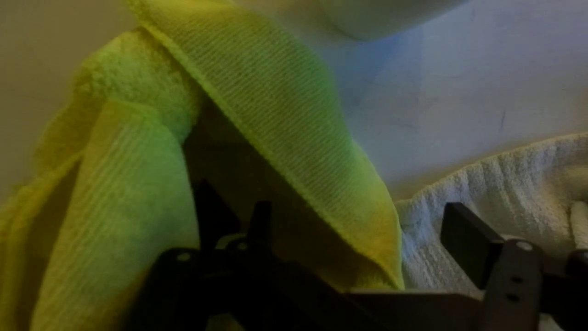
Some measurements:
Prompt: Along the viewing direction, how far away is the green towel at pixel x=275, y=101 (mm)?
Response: around 129mm

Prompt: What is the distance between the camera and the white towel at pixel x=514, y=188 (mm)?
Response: around 186mm

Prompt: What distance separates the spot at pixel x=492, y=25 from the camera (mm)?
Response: around 186mm

